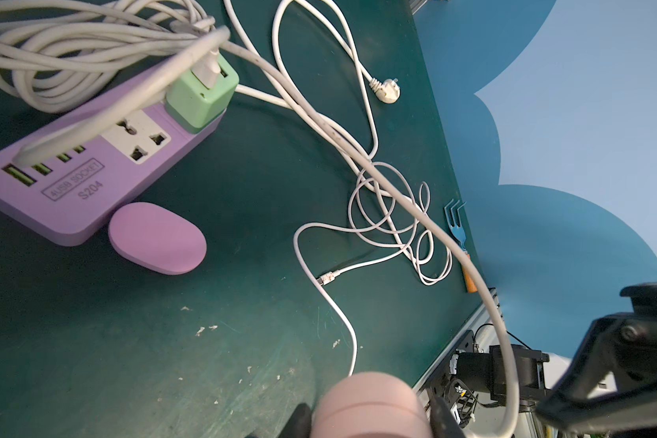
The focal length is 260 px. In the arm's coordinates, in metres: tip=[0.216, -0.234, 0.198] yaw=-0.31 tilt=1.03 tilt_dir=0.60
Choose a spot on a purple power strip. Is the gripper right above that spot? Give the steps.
Purple power strip: pixel (87, 171)
Spot straight below the gripper: (367, 407)
Offset right in the image ~ -0.092 m
Offset up in the image ~ 0.117 m
Image right, in the arm's axes = (cos(yaw), sin(yaw)) = (cos(-0.31), sin(-0.31)) = (0.952, -0.305)
Image up, in the arm's axes = (-sin(yaw), cos(yaw)) = (0.305, 0.952)
Move = offset right * image right + offset up * image up = -0.092 * (0.952, -0.305) + 0.117 * (0.305, 0.952) = (-0.052, 0.139) m
Goal = tip + move = (0.216, -0.234) + (-0.052, 0.139) = (0.164, -0.095) m
Distance to move = sqrt((-0.052)**2 + 0.139**2) = 0.148 m
Lined up (within 0.02 m)? 0.148 >= 0.02, so no
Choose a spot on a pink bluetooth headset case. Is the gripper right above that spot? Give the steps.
Pink bluetooth headset case: pixel (370, 417)
Spot straight below the gripper: (367, 407)
Offset right in the image ~ -0.015 m
Offset up in the image ~ 0.002 m
Image right, in the arm's axes = (cos(yaw), sin(yaw)) = (cos(-0.31), sin(-0.31)) = (0.952, -0.305)
Image up, in the arm's axes = (-sin(yaw), cos(yaw)) = (0.305, 0.952)
Move = offset right * image right + offset up * image up = -0.015 * (0.952, -0.305) + 0.002 * (0.305, 0.952) = (-0.014, 0.006) m
Goal = tip + move = (0.216, -0.234) + (-0.014, 0.006) = (0.202, -0.228) m
Distance to move = sqrt((-0.014)**2 + 0.006**2) = 0.015 m
Lined up (within 0.02 m)? 0.015 < 0.02, so yes
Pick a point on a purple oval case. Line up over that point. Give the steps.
Purple oval case: pixel (157, 238)
Spot straight below the gripper: (367, 407)
Offset right in the image ~ -0.051 m
Offset up in the image ~ 0.087 m
Image right, in the arm's axes = (cos(yaw), sin(yaw)) = (cos(-0.31), sin(-0.31)) = (0.952, -0.305)
Image up, in the arm's axes = (-sin(yaw), cos(yaw)) = (0.305, 0.952)
Move = offset right * image right + offset up * image up = -0.051 * (0.952, -0.305) + 0.087 * (0.305, 0.952) = (-0.022, 0.098) m
Goal = tip + move = (0.216, -0.234) + (-0.022, 0.098) = (0.194, -0.136) m
Distance to move = sqrt((-0.022)**2 + 0.098**2) = 0.100 m
Lined up already (within 0.02 m)? 0.100 >= 0.02, so no
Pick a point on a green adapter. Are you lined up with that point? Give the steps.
Green adapter: pixel (201, 94)
Spot straight below the gripper: (367, 407)
Offset right in the image ~ -0.049 m
Offset up in the image ~ 0.173 m
Image right, in the arm's axes = (cos(yaw), sin(yaw)) = (cos(-0.31), sin(-0.31)) = (0.952, -0.305)
Image up, in the arm's axes = (-sin(yaw), cos(yaw)) = (0.305, 0.952)
Move = offset right * image right + offset up * image up = -0.049 * (0.952, -0.305) + 0.173 * (0.305, 0.952) = (0.006, 0.180) m
Goal = tip + move = (0.216, -0.234) + (0.006, 0.180) = (0.222, -0.054) m
Distance to move = sqrt(0.006**2 + 0.180**2) = 0.180 m
Lined up (within 0.02 m)? 0.180 >= 0.02, so no
